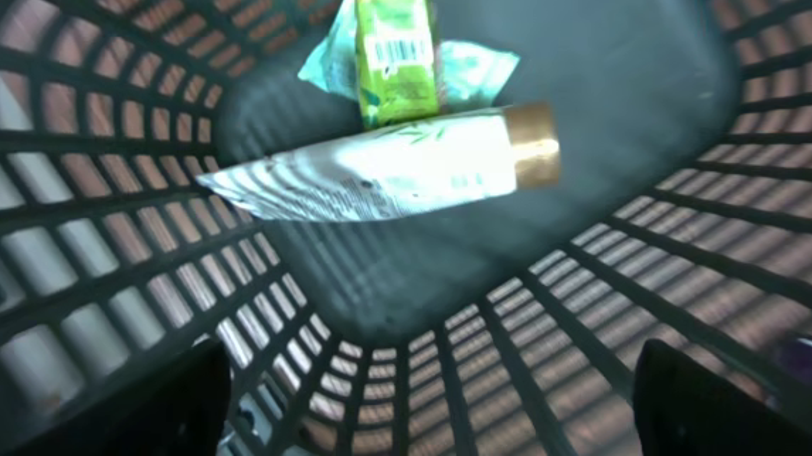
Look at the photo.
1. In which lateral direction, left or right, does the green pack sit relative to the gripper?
Left
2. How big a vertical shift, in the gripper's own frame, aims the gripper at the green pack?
Up 1.7 inches
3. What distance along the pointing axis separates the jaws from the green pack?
8.2 inches
